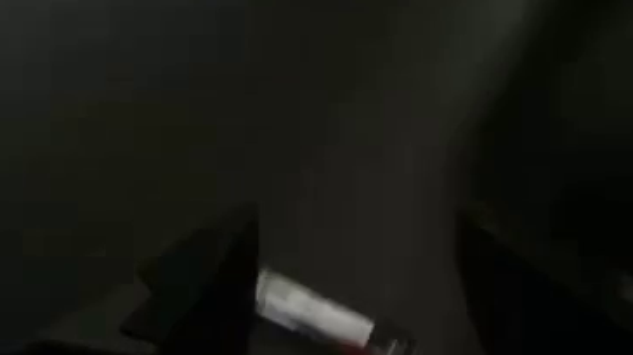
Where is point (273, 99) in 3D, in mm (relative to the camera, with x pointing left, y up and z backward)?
(15, 27, -192)

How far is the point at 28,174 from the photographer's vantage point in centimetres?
16.2

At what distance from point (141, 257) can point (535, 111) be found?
0.15 metres

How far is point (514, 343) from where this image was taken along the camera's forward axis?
86 millimetres

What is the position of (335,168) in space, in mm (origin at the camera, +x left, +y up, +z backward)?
(-6, 3, -184)

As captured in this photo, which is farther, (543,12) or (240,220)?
(543,12)

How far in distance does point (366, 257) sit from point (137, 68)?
0.324ft

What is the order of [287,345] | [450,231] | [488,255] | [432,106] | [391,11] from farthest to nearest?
1. [391,11]
2. [432,106]
3. [450,231]
4. [287,345]
5. [488,255]

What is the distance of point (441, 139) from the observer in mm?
199

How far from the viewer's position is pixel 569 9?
250 millimetres

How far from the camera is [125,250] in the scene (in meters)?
0.16

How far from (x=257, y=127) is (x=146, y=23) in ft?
0.19

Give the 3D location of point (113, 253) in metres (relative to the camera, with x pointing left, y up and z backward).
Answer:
(0.056, -0.021, -0.156)

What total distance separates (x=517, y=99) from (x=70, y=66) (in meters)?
0.16

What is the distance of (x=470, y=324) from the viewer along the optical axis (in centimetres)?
16.7

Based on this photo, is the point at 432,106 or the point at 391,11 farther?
the point at 391,11

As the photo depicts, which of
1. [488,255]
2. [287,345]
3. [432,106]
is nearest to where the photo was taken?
[488,255]

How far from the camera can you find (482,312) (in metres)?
0.10

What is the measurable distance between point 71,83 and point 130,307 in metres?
0.14

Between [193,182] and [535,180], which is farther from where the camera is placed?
[535,180]

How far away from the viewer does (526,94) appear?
0.22 meters

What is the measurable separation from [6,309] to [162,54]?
94 mm

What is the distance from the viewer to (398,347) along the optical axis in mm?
159
